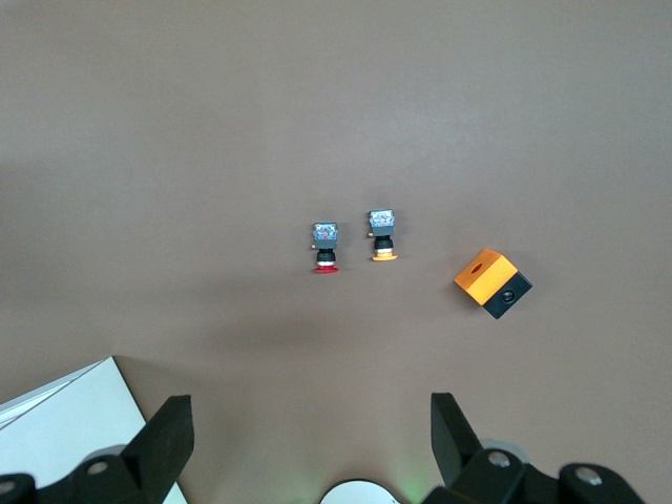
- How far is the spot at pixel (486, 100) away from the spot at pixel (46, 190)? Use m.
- 0.710 metres
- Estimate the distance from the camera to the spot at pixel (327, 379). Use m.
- 0.684 metres
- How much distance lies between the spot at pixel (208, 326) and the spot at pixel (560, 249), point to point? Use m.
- 0.583 metres
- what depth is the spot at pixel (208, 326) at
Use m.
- 0.676 metres
